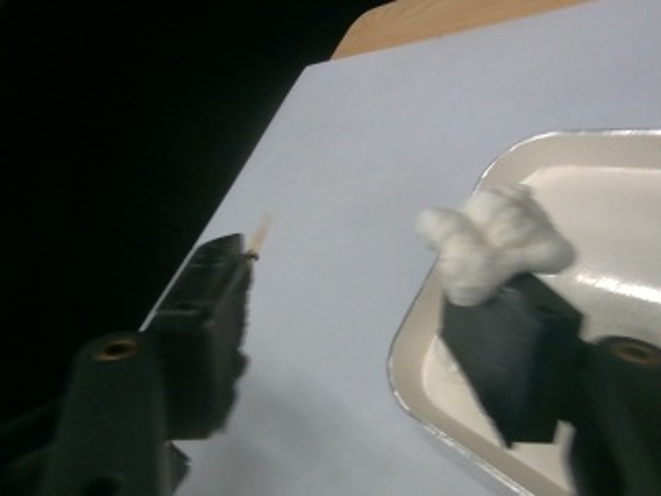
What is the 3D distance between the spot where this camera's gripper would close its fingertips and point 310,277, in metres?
0.213

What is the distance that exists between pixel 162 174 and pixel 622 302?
956mm

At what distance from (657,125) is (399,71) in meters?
0.214

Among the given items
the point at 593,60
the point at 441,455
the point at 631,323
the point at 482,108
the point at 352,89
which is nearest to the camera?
the point at 631,323

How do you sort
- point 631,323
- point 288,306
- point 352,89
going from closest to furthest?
point 631,323, point 288,306, point 352,89

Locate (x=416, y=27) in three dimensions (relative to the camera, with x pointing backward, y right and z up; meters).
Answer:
(-0.431, 0.081, 0.209)

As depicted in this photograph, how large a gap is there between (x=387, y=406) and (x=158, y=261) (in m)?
0.908

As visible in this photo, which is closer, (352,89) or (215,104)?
(352,89)

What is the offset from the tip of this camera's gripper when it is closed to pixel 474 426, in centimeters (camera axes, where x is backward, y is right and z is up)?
(-8.4, 6.0, -7.0)

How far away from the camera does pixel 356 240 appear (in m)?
0.312

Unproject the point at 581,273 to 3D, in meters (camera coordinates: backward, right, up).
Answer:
(-0.199, 0.107, -0.011)

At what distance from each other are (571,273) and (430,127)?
15.5 centimetres

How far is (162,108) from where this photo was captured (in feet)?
3.107

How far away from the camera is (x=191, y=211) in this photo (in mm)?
1029

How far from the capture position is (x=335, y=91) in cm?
44.3

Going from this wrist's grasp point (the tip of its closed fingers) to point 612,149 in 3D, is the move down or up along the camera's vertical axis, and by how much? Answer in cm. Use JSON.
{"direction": "up", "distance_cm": 5.0}

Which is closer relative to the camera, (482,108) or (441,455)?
(441,455)

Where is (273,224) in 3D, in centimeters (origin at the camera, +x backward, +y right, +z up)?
(-39.8, -5.1, 2.1)

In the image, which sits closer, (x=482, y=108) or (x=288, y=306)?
(x=482, y=108)

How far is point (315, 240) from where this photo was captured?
1.133ft

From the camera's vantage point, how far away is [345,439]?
23.8cm

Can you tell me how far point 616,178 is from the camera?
20.9 cm

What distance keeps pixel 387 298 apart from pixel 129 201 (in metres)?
0.859

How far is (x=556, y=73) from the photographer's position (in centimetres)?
26.7

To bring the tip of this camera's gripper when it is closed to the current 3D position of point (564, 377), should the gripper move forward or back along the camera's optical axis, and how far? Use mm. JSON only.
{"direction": "back", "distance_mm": 37}

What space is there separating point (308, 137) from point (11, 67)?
754 millimetres

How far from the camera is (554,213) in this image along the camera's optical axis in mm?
221
